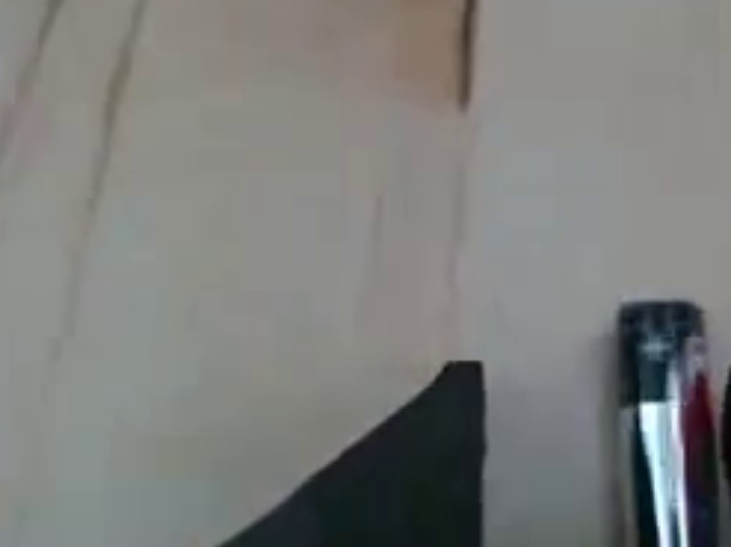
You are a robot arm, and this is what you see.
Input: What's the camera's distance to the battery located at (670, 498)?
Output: 3.5 in
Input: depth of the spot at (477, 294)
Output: 3.7 in
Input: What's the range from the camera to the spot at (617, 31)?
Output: 4.1 in
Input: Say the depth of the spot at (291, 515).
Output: 2.8 in
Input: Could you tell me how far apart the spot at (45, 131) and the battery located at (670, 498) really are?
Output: 2.8 in
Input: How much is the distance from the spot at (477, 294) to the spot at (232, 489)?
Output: 1.1 in
